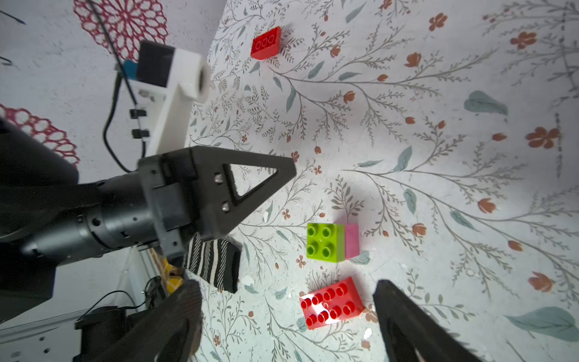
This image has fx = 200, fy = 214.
### How wide is the green toy block at pixel (326, 235) from the gripper's point of view?
about 0.035 m

### What's the z-distance of the green toy block at pixel (326, 235) from the camera?
about 0.186 m

